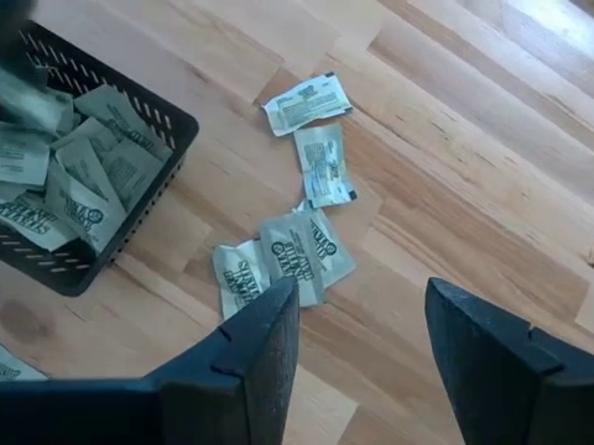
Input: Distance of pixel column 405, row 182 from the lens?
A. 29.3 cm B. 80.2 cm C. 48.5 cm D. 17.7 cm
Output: A.
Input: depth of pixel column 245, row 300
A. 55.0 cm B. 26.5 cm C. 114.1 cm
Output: B.
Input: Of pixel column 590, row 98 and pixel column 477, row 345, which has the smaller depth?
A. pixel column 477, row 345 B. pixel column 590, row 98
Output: A.
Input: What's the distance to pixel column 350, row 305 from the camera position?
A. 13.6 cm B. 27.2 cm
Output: B.
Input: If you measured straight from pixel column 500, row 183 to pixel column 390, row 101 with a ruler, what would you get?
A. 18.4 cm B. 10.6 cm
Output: B.
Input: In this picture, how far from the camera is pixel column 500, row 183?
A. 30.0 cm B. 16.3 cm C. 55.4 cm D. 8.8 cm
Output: A.
